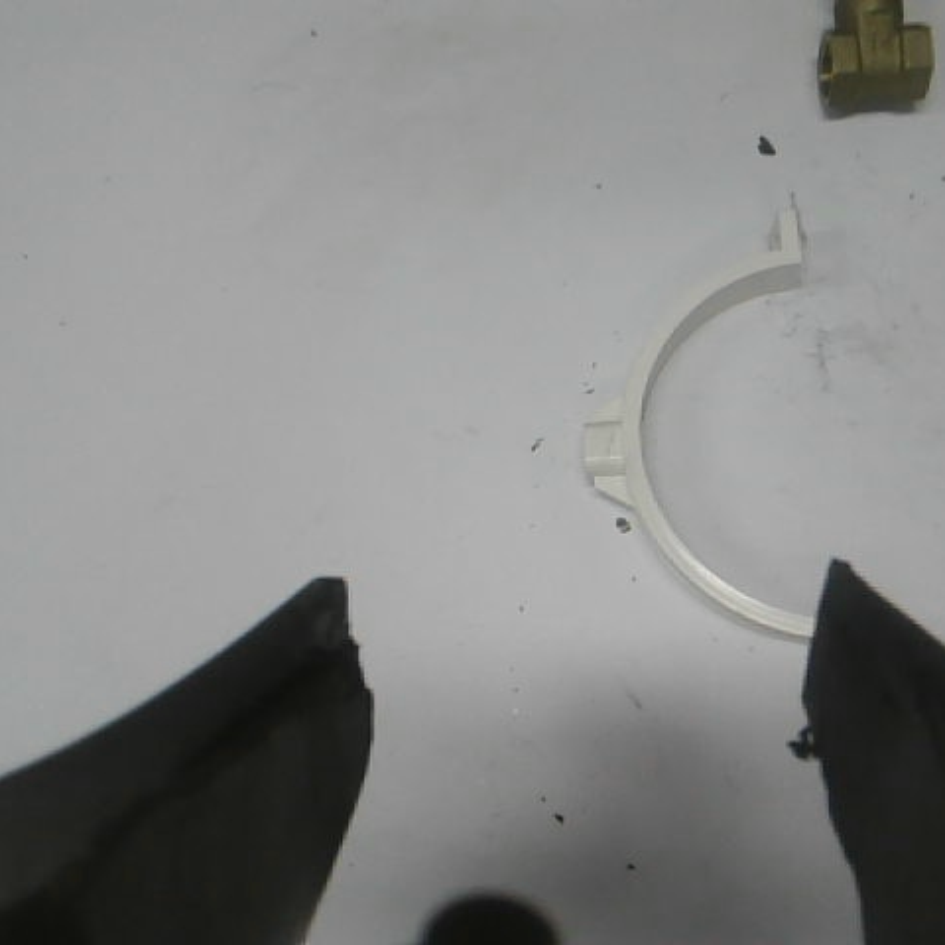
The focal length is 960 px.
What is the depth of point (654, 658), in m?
0.289
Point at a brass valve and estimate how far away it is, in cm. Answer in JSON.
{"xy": [877, 58], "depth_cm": 32.4}
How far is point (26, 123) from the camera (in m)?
0.356
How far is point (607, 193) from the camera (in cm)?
33.8
